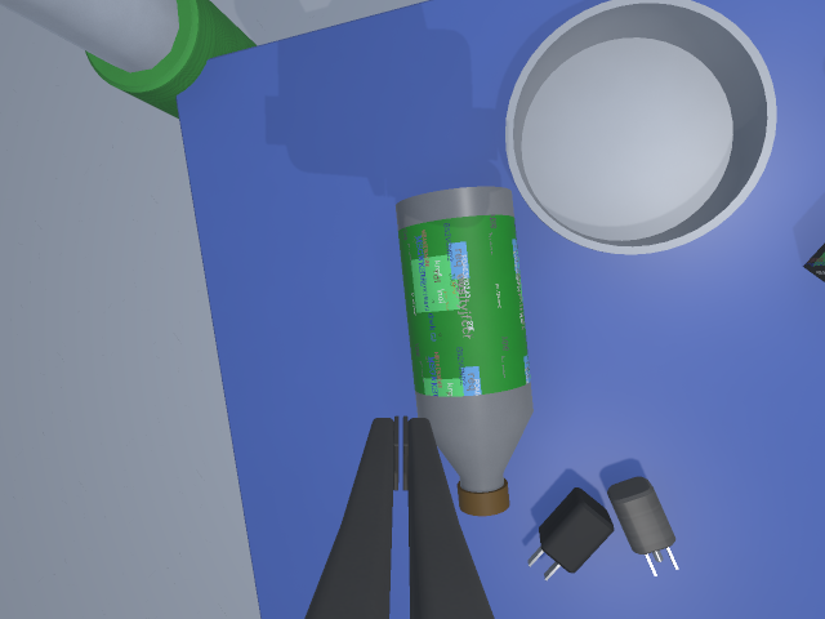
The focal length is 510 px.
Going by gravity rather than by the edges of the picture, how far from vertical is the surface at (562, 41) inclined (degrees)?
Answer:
11
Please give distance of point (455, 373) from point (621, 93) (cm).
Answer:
20
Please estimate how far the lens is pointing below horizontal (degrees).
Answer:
79
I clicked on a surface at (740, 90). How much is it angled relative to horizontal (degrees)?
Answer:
77
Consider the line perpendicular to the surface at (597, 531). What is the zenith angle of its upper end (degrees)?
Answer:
1
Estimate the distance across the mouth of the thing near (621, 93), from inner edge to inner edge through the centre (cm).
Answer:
13
